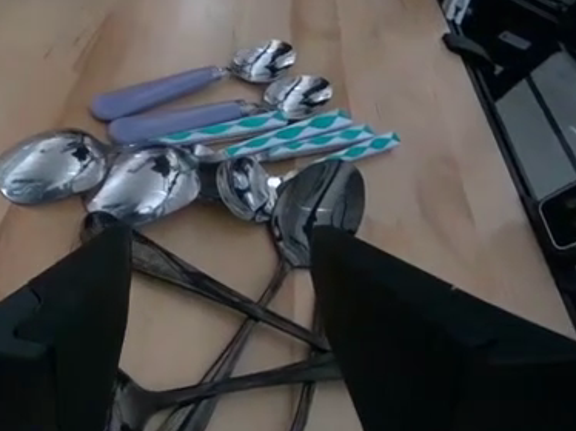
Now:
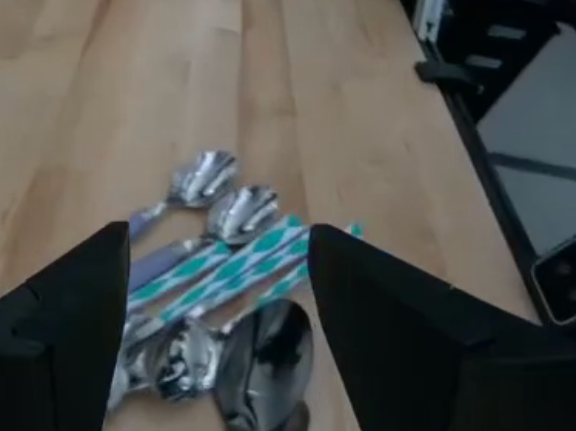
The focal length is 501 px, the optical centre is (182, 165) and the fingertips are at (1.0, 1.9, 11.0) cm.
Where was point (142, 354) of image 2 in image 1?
[211, 172]
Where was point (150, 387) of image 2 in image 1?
[217, 199]
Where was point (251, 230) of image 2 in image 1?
[315, 102]
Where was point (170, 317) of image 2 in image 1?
[235, 154]
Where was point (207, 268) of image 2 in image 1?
[268, 127]
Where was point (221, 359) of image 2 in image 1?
[279, 195]
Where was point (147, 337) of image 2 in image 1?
[215, 162]
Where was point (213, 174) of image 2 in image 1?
[277, 58]
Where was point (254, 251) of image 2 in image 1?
[310, 126]
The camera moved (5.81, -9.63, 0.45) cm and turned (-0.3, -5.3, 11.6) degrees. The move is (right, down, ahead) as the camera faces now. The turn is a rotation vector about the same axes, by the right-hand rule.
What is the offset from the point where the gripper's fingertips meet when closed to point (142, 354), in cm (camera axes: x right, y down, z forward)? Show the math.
Same point in image 1: (211, 172)
Lens distortion: small
Corrected for the turn = (211, 172) rotated by (0.3, 5.3, -11.6) degrees = (258, 159)
Shift in y = 159 - 354 = -195 px
Pixels from centre = 159 - 165 = -6 px
Depth = (focal length * move down - pixels from centre * move ahead) / shift = (501 * (-9.63) - (-6) * 0.45) / (-195) = (-4824.63 - (-2.7)) / (-195) = -4821.93 / (-195) = 24.7 cm
Right of the camera = (x - centre x) * depth / focal length = (142 - 182) * 24.7 / 501 = -2.0 cm
Down from the camera = (y - centre y) * depth / focal length = (354 - 165) * 24.7 / 501 = 9.3 cm
Offset = (right, down, depth) - fingertips = (-2.0, 9.3, 24.7) - (1.0, 1.9, 11.0) = (-3.0, 7.4, 13.7) cm
Between the fingers? no
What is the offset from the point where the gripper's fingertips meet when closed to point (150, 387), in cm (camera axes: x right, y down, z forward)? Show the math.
Same point in image 1: (217, 199)
Lens distortion: small
Corrected for the turn = (217, 199) rotated by (0.3, 5.3, -11.6) degrees = (270, 184)
Shift in y = 184 - 387 = -203 px
Pixels from centre = 184 - 165 = 19 px
Depth = (focal length * move down - pixels from centre * move ahead) / shift = (501 * (-9.63) - 19 * 0.45) / (-203) = (-4824.63 - 8.55) / (-203) = -4833.18 / (-203) = 23.8 cm
Right of the camera = (x - centre x) * depth / focal length = (150 - 182) * 23.8 / 501 = -1.5 cm
Down from the camera = (y - centre y) * depth / focal length = (387 - 165) * 23.8 / 501 = 10.5 cm
Offset = (right, down, depth) - fingertips = (-1.5, 10.5, 23.8) - (1.0, 1.9, 11.0) = (-2.5, 8.6, 12.8) cm
Between the fingers? no
